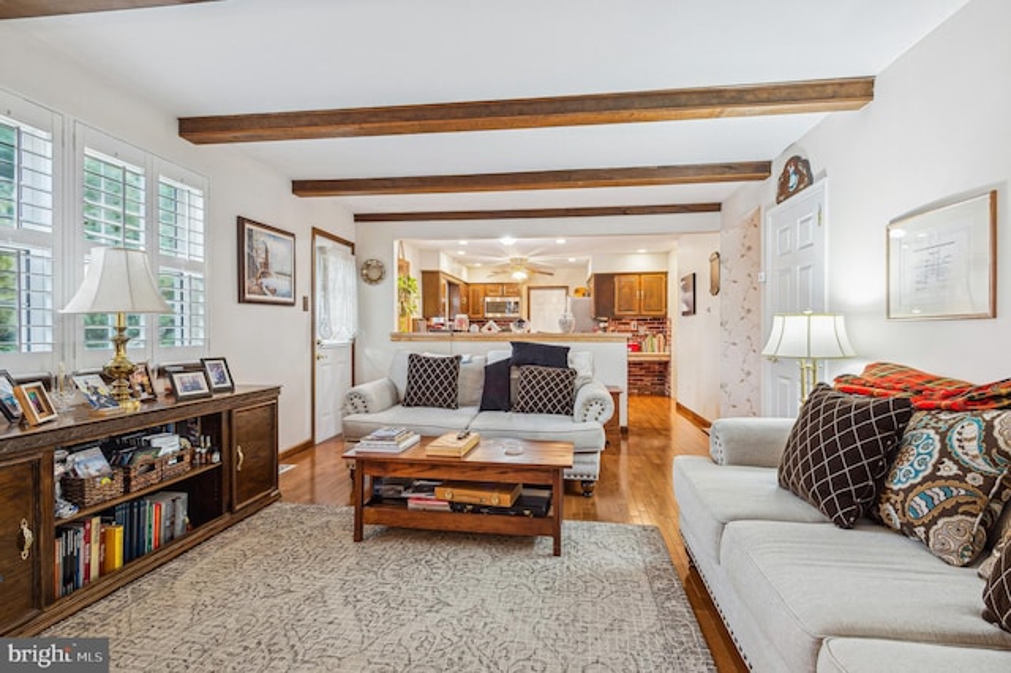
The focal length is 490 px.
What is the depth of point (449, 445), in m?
2.627
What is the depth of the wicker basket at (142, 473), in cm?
225.8
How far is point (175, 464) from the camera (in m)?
2.465
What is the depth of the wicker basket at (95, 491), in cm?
200.8
